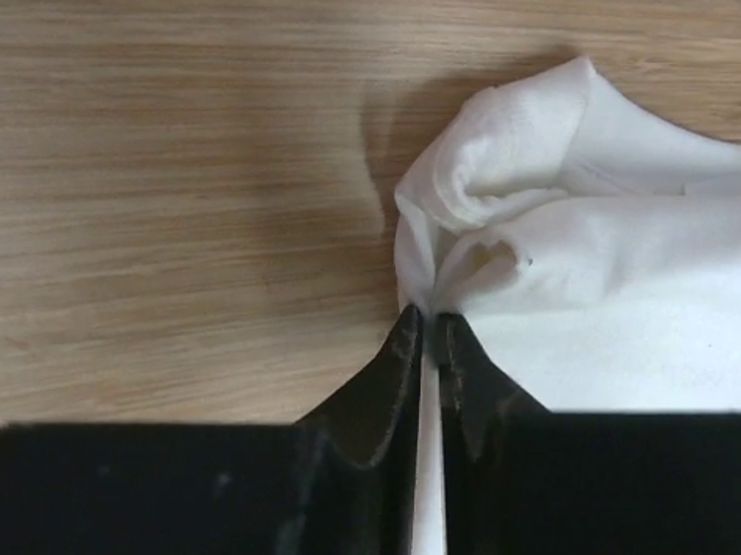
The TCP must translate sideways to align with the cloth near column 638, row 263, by 0.05 m right.
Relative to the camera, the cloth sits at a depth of 0.15 m.
